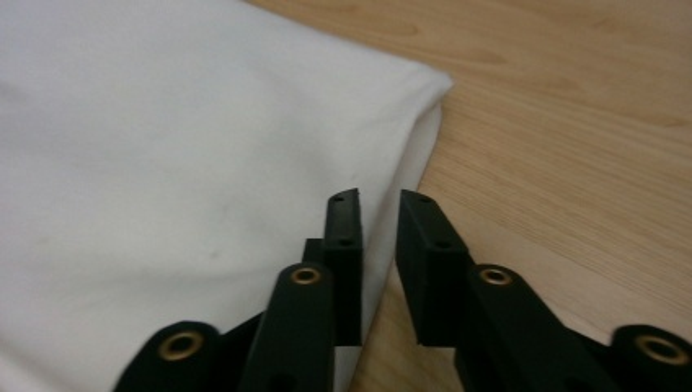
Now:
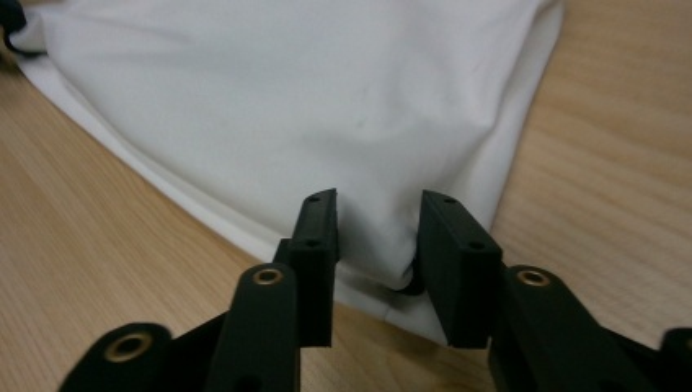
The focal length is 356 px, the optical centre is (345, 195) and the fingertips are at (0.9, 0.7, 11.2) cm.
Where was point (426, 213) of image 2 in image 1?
out of view
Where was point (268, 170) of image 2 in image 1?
[79, 328]
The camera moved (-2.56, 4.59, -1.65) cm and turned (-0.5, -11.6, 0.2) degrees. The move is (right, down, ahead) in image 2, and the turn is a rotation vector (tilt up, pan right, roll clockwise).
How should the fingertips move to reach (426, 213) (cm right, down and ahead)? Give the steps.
Same point in image 1: out of view, so can't triangulate
Estimated depth ≈ 9.1 cm
Right of the camera = (x - centre x) * depth / focal length = (426 - 345) * 9.1 / 356 = 2.1 cm
Down from the camera = (y - centre y) * depth / focal length = (213 - 195) * 9.1 / 356 = 0.5 cm
Offset = (right, down, depth) - fingertips = (2.1, 0.5, 9.1) - (0.9, 0.7, 11.2) = (1.2, -0.2, -2.1) cm
Is that point where the fingertips would close? yes
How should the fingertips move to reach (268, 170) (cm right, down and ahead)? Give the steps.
Same point in image 1: (79, 328)
Lens distortion: small
Without the rotation = (79, 328) rotated by (0.5, 11.6, -0.2) degrees = (179, 310)
Disparity in y = 310 - 170 = 140 px
Pixels from centre = 310 - 195 = 115 px
Depth = (focal length * move down - pixels from centre * move ahead) / disparity = (356 * 4.59 - 115 * (-1.65)) / 140 = (1634.04 - (-189.75)) / 140 = 1823.79 / 140 = 13.0 cm
Right of the camera = (x - centre x) * depth / focal length = (268 - 345) * 13.0 / 356 = -2.8 cm
Down from the camera = (y - centre y) * depth / focal length = (170 - 195) * 13.0 / 356 = -0.9 cm
Offset = (right, down, depth) - fingertips = (-2.8, -0.9, 13.0) - (0.9, 0.7, 11.2) = (-3.7, -1.6, 1.8) cm
Is that point where the fingertips would close? no
